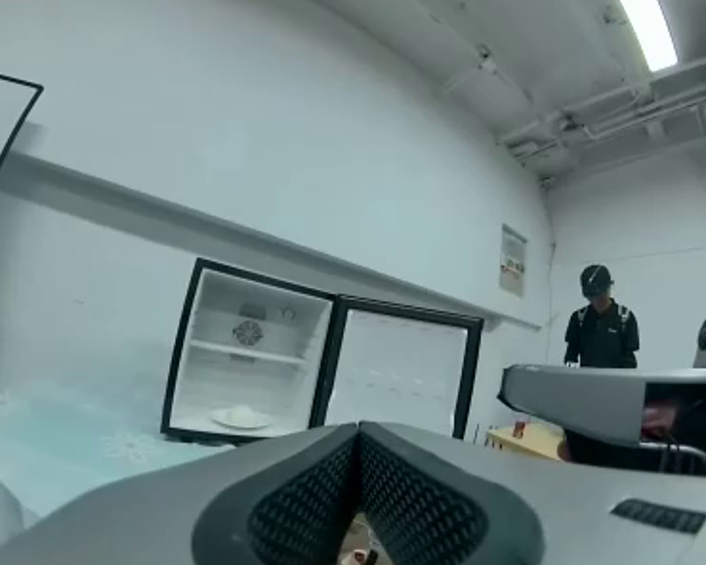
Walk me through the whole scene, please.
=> A small fridge with a black frame stands open against a white wall, with a white plate-like item on its bottom. On the right, a person in a black top and dark headgear is looking down, near a light wooden table with a small red object on it. The gripper's dark textured fingers fill the bottom of the view, and a lit ceiling light is at the top right.
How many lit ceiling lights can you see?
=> Just one
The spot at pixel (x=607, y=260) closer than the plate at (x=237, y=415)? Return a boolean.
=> false
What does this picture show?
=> A tilted wrist-camera view of a white room with an open mini fridge and a person standing off to the right.
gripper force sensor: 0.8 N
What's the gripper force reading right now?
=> 0.8 N
